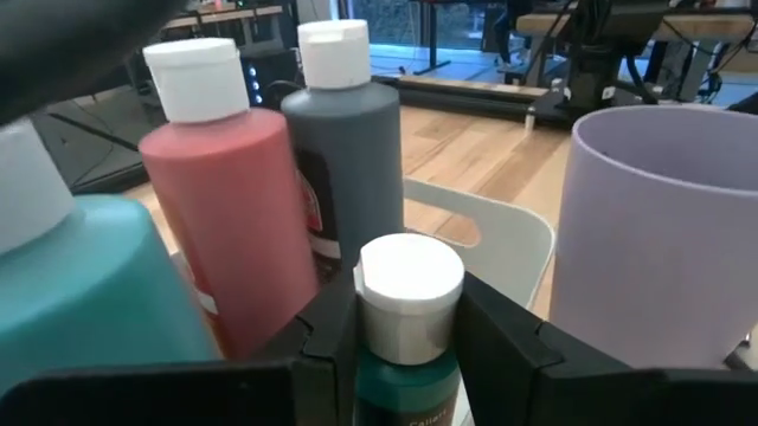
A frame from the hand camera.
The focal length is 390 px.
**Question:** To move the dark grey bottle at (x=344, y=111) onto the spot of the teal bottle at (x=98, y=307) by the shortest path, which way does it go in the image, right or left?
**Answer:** left

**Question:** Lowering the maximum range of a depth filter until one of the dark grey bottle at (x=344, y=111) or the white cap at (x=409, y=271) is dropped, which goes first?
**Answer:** the dark grey bottle

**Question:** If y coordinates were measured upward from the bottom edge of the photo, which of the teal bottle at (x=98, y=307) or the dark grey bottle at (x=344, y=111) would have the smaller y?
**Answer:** the teal bottle

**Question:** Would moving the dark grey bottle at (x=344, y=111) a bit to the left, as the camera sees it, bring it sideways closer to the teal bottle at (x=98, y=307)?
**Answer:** yes

